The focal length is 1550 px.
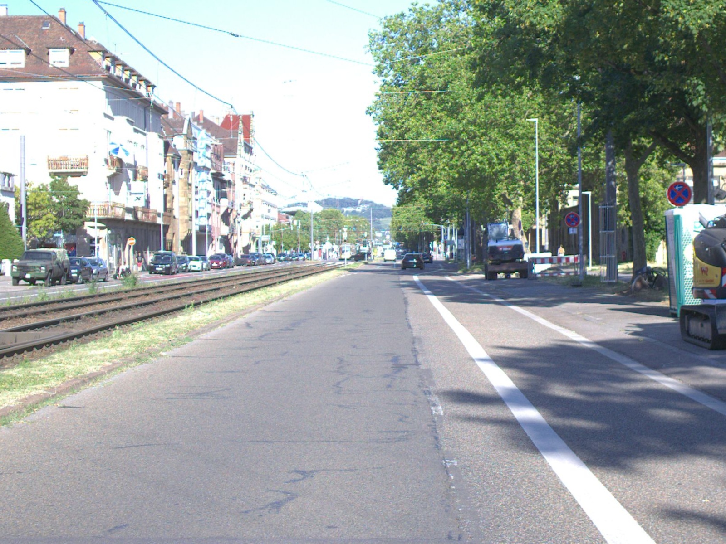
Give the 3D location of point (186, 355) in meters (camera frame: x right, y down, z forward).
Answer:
(-2.51, 1.18, 22.12)

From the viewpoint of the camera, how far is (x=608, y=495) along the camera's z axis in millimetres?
9948

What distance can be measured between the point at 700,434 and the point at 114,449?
16.7 feet

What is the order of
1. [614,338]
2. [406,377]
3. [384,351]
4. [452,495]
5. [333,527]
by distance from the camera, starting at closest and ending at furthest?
[333,527]
[452,495]
[406,377]
[384,351]
[614,338]

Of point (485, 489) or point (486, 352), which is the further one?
point (486, 352)

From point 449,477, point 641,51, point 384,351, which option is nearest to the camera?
point 449,477

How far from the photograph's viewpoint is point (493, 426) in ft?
44.7

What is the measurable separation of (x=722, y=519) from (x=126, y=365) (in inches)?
438

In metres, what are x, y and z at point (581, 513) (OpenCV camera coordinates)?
(1.29, 1.42, 9.18)

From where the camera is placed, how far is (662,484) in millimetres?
10521

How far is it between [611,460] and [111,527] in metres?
4.38

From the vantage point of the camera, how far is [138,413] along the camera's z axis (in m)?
14.7

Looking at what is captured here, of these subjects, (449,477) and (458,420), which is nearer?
(449,477)

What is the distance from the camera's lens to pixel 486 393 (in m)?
16.7

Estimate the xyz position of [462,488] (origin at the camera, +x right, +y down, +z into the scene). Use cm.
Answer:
(65, 141, 1016)

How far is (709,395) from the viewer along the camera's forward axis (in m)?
17.2

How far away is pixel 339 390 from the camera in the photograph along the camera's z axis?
55.9ft

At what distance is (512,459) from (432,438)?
144cm

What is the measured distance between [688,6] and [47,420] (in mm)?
18602

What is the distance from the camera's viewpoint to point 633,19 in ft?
104

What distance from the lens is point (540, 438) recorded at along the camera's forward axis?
12912 mm

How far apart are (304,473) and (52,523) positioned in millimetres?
2407
